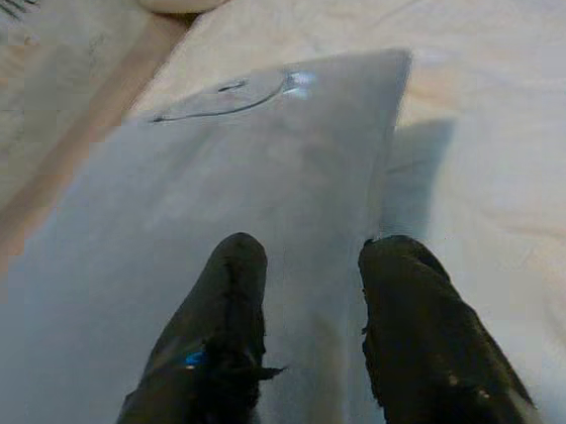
The depth of pixel 533,80 is 29.8 cm.
Seen from the camera, pixel 146,133 lies at a depth of 26.7 cm.
As the crow flies, pixel 242,147 to pixel 533,80 is 22.3 cm.
